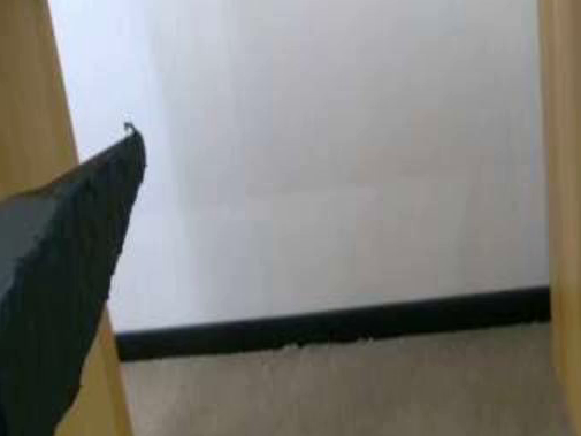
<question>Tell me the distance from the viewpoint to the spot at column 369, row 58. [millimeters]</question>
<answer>894</answer>
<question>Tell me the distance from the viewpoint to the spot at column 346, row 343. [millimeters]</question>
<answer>1007</answer>
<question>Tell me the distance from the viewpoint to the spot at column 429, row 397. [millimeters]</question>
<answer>844</answer>
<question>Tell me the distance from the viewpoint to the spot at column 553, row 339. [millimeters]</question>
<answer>806</answer>
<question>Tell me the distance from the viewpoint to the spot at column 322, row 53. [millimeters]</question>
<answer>908</answer>
